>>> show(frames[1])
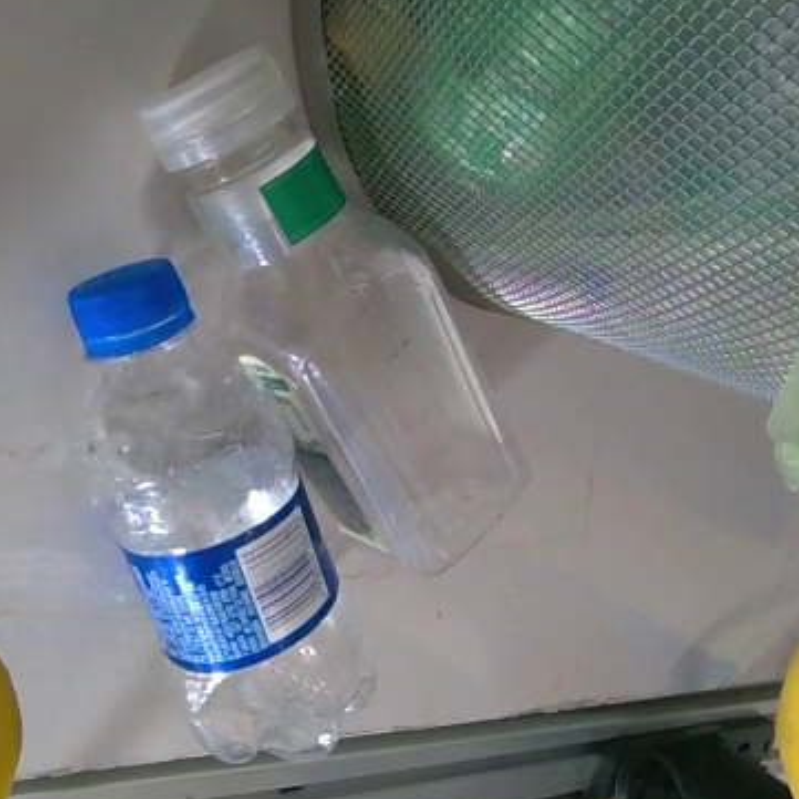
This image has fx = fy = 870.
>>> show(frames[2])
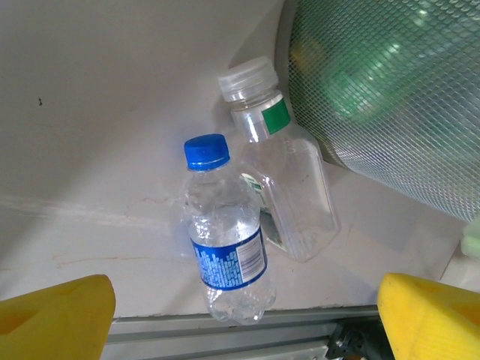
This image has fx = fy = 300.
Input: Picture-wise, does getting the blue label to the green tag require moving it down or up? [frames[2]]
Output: Up
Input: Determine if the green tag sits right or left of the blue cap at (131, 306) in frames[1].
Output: Right
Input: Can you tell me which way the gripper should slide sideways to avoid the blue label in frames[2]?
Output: Right
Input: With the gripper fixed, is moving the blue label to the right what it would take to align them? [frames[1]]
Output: Yes
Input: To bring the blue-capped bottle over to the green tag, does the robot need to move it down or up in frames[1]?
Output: Up
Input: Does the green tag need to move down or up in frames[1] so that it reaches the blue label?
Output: Down
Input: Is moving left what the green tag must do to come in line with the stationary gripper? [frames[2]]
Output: Yes
